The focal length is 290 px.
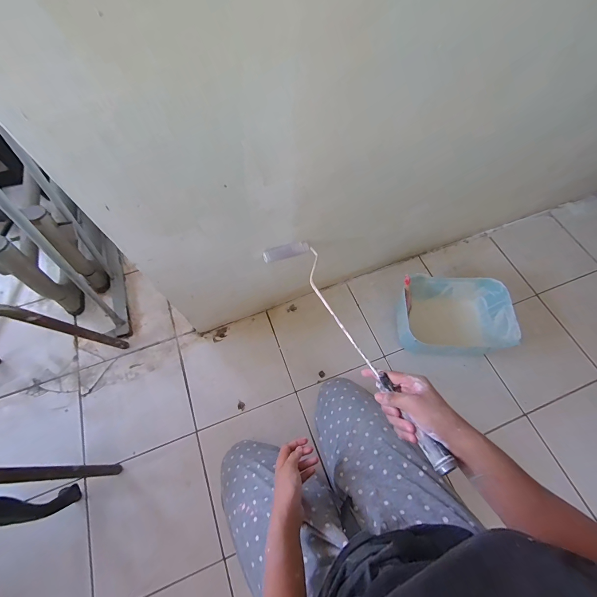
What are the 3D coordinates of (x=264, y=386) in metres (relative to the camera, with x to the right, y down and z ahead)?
(-0.107, 0.272, 0.898)

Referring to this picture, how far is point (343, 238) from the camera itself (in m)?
1.014

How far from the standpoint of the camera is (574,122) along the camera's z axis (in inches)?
35.83

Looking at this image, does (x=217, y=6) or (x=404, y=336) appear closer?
(x=217, y=6)

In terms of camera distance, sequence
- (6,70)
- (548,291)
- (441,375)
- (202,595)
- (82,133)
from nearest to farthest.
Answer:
(6,70), (82,133), (202,595), (441,375), (548,291)

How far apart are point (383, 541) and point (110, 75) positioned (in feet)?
2.140

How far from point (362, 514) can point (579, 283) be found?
1209mm

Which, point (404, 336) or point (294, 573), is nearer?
point (294, 573)

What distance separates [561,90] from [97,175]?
1227mm

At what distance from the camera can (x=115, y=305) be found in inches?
39.17

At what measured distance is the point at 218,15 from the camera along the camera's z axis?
312 mm

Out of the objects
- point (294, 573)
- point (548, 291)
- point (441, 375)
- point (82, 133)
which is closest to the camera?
point (82, 133)

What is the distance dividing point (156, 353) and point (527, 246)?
143.8cm

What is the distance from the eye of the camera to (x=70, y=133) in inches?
13.60

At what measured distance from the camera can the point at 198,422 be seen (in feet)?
2.773

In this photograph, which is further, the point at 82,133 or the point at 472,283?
the point at 472,283

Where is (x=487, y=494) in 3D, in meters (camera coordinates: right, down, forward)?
(0.235, 0.244, 0.360)

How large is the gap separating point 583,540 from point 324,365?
647mm

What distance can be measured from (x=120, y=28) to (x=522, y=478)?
651mm

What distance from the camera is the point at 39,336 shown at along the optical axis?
93.8 centimetres

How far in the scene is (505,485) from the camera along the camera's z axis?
337 mm

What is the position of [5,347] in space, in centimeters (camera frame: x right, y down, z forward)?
(-95.2, 16.1, 94.3)

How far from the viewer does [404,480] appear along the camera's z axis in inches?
20.30
